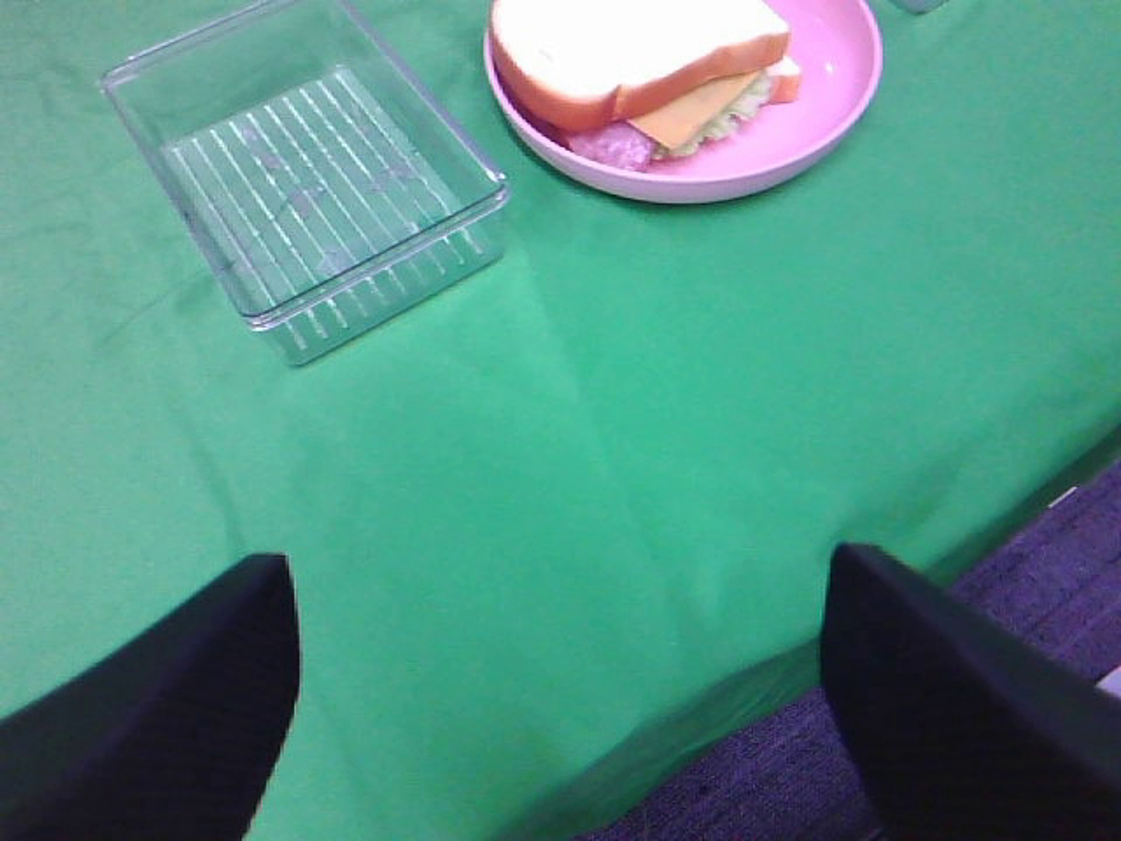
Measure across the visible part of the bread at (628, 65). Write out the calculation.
Real span ≈ 14.0 cm
Edge pixels: (496, 65), (769, 65)
Span in the image = 769 - 496 = 273 px
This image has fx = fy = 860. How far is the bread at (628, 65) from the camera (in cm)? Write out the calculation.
Depth = focal length · real span / span in the image = 860 · 14.0 / 273 = 44.1 cm
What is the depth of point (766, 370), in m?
0.397
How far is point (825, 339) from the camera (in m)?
0.405
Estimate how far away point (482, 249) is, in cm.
41.5
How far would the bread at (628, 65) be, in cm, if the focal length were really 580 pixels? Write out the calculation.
Depth = focal length · real span / span in the image = 580 · 14.0 / 273 = 29.7 cm
